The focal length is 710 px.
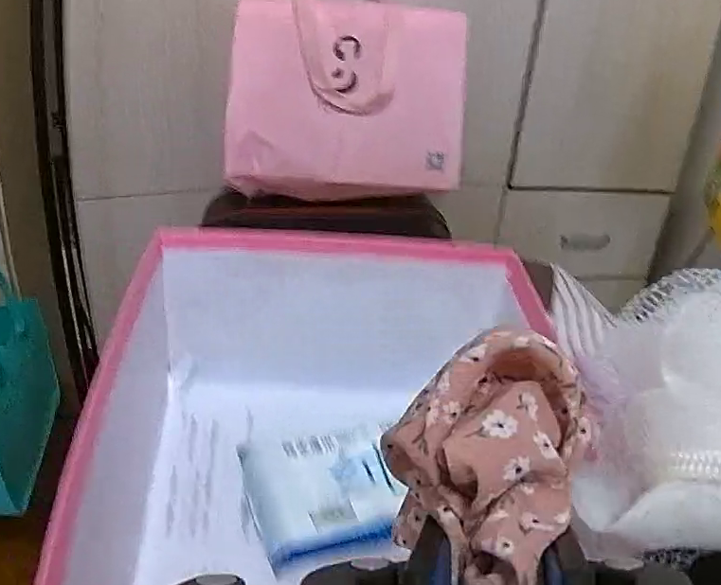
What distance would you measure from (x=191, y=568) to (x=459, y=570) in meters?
0.228

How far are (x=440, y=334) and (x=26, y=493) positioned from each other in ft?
2.538

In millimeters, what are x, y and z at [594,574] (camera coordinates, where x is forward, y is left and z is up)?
(104, -37, -46)

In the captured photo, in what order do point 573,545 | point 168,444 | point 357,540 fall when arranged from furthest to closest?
point 168,444, point 357,540, point 573,545

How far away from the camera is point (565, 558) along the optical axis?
0.111 meters

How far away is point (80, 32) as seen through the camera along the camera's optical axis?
2.917ft

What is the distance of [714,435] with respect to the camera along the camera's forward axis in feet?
0.421

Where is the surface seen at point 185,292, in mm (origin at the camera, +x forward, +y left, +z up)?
(393, 99, 2)

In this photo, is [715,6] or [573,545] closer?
[573,545]

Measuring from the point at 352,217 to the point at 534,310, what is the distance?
1.988ft

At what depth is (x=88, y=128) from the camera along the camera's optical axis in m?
0.962

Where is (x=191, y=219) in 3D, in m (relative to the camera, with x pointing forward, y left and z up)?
(1.070, 0.262, 0.115)

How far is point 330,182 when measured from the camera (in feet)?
2.985

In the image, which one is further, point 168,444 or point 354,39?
point 354,39

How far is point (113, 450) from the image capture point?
0.906 feet

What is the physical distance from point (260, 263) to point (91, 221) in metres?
0.753

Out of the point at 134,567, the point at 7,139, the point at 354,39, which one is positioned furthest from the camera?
the point at 7,139

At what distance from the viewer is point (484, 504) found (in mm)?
128

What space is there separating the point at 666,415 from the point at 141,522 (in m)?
0.267

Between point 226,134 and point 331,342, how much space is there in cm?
54.1

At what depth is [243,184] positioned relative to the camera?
0.906m

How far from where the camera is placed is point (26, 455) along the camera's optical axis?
935mm

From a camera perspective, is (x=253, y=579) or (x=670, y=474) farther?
(x=253, y=579)
